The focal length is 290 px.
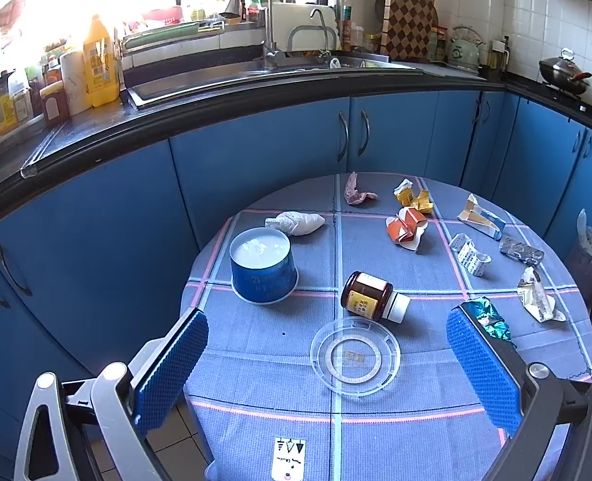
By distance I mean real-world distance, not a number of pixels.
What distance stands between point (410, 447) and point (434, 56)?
1768 millimetres

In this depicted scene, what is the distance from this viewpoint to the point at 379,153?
695 mm

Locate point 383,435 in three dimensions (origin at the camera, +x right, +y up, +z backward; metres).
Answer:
(0.073, -0.175, -0.207)

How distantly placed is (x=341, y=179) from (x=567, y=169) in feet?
4.056

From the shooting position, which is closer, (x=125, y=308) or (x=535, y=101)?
(x=125, y=308)

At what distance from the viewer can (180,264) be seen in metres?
0.520

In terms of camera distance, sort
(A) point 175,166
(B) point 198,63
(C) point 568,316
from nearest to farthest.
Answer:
(C) point 568,316
(A) point 175,166
(B) point 198,63

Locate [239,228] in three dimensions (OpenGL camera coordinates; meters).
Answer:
(-0.087, 0.019, -0.440)

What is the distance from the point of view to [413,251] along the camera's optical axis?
38.7cm

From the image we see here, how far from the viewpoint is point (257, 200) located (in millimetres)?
547

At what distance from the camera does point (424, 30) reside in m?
0.993

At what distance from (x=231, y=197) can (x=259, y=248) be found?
21.5 cm

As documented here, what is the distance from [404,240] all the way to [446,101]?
0.652 meters

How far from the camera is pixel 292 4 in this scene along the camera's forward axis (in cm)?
76.3

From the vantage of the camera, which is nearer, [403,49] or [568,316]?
[568,316]

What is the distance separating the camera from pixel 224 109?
0.417 m

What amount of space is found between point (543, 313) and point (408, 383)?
212mm

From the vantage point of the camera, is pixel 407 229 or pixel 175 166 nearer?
pixel 407 229

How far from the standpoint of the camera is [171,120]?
1.238 ft

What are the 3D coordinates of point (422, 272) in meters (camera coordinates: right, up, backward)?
(0.166, -0.043, -0.356)

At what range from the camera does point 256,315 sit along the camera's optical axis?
31.9 cm

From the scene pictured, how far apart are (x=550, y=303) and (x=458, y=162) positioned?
36.04 inches

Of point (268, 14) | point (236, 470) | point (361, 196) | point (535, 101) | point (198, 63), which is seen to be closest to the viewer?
point (236, 470)
